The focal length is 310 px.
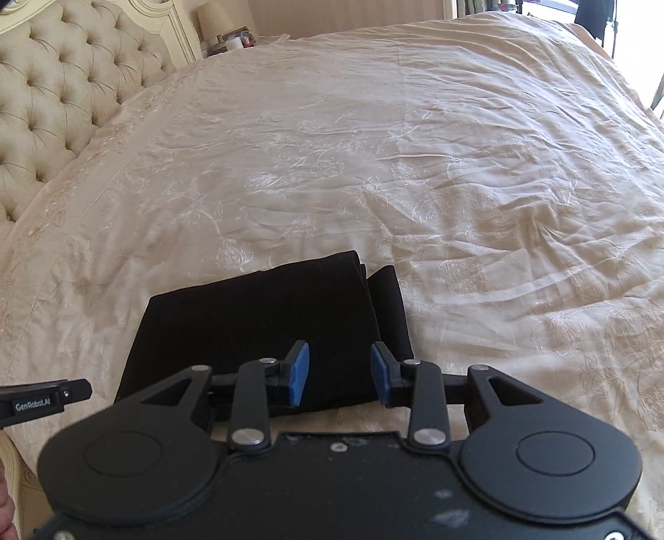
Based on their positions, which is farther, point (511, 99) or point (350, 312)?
point (511, 99)

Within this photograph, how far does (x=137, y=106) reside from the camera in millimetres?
735

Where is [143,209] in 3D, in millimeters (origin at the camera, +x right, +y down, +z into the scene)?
(-364, -127, 482)

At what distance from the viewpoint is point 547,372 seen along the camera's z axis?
237 mm

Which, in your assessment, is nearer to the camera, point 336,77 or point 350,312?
point 350,312

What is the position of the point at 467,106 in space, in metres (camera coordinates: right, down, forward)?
(0.248, -0.335, 0.505)

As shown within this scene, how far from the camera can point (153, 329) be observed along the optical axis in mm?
312

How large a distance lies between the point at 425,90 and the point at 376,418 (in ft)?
2.118

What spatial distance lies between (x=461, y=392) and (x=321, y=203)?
0.354 m

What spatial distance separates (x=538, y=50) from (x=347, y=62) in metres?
0.615

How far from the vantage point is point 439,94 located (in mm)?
557

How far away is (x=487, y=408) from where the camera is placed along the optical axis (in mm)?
65

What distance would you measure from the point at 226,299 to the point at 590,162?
594mm

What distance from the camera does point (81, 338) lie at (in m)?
0.338

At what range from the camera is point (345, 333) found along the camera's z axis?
0.856ft

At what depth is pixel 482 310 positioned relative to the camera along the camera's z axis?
11.26 inches

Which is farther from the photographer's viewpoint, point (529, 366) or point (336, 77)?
point (336, 77)

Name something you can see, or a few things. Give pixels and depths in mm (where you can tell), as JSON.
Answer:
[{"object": "pants", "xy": [257, 324], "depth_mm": 288}, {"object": "lamp", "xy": [216, 25], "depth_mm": 1208}, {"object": "tufted cream headboard", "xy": [62, 91]}]
